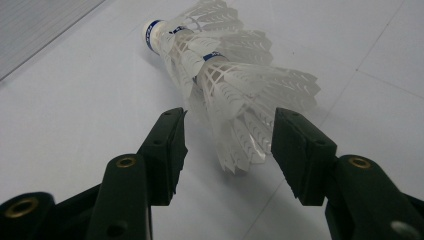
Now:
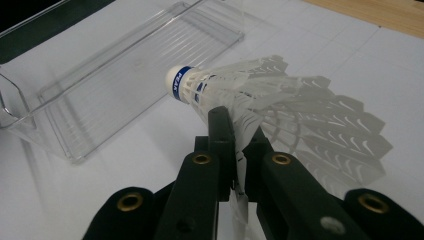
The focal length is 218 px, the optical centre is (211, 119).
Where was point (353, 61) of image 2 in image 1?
out of view
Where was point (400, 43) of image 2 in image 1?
out of view
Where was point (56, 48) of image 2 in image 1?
out of view
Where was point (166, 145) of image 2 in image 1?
[84, 66]
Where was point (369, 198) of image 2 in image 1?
on the gripper
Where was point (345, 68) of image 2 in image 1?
out of view
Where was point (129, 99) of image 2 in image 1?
[42, 28]
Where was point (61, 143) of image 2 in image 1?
out of view
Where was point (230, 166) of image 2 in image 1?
on the gripper
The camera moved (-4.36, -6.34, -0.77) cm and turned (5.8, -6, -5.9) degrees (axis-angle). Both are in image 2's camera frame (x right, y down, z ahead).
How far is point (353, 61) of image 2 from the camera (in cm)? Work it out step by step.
Match in image 1: out of view, so can't triangulate
Estimated depth ~ 23.0 cm
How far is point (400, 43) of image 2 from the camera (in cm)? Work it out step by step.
Match in image 1: out of view, so can't triangulate
Estimated depth ~ 23.2 cm
